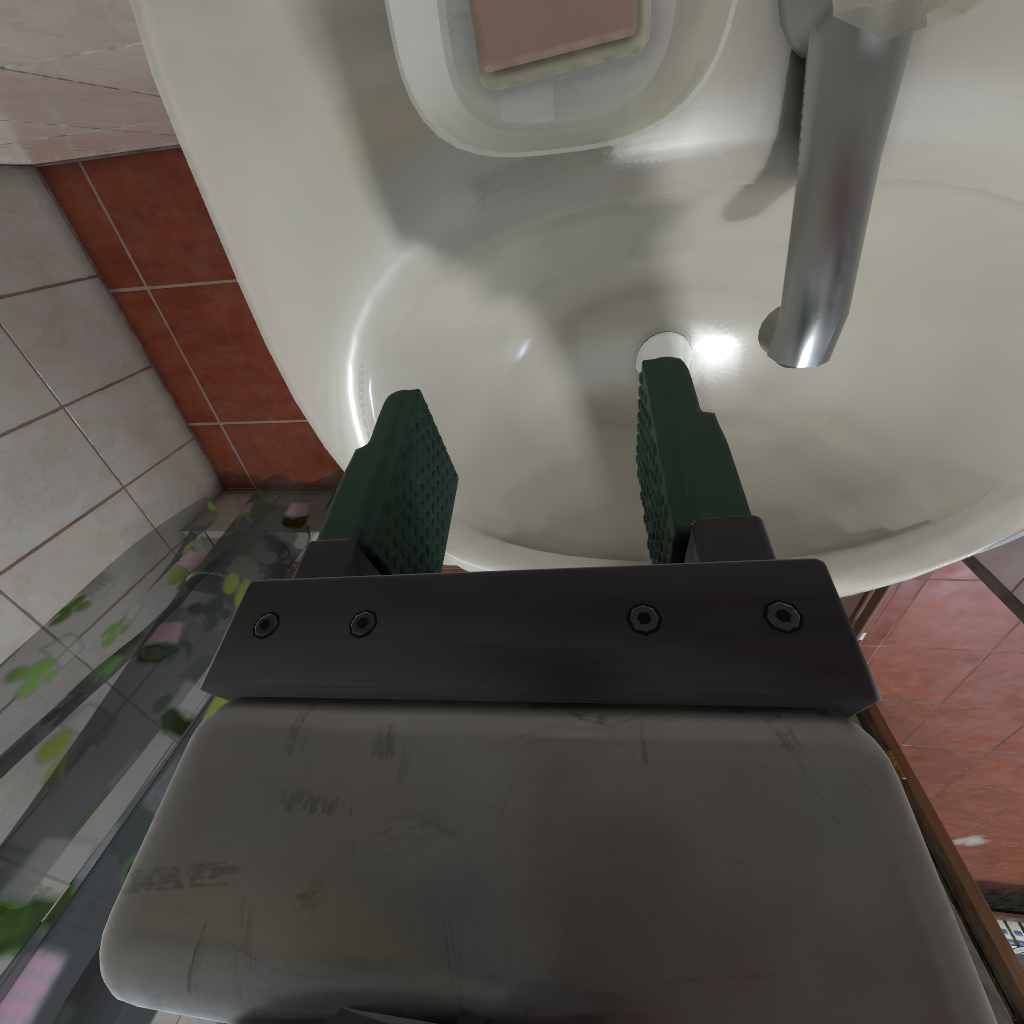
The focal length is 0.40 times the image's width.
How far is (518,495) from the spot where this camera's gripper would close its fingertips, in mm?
215

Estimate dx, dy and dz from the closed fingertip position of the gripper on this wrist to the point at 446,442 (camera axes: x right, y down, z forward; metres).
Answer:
(-0.054, -0.025, 0.186)

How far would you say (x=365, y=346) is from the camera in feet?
0.76

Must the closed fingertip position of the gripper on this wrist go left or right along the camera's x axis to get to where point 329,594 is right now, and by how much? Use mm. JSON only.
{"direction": "left", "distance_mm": 38}

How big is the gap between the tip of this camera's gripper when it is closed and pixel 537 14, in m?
0.13

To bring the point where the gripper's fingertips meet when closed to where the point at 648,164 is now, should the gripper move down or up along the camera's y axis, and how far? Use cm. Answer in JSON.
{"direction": "up", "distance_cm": 11.3}

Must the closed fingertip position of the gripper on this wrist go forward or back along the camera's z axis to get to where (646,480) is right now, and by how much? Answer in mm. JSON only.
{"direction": "back", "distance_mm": 20}

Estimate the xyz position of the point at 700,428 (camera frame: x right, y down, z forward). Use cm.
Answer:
(3.9, -1.7, 9.0)

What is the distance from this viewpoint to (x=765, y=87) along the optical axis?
0.15 metres

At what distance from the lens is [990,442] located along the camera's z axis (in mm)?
251

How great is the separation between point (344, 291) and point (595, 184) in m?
0.12

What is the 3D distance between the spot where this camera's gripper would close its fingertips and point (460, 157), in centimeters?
13.1

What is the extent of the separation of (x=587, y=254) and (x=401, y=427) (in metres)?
0.21

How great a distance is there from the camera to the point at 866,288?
0.26 m

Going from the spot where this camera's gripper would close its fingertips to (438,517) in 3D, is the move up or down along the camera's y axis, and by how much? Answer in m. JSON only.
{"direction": "down", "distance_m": 0.026}

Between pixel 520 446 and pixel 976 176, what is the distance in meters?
0.26

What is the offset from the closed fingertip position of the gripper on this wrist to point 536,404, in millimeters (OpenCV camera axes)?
(12, -61, 219)

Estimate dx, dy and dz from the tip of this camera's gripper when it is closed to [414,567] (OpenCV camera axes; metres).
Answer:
(-0.031, 0.039, -0.020)

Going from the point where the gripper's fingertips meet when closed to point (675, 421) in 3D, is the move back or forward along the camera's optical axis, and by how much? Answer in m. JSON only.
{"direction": "back", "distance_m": 0.036}

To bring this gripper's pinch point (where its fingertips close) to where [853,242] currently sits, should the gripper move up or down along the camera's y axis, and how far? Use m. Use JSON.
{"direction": "up", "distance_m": 0.064}
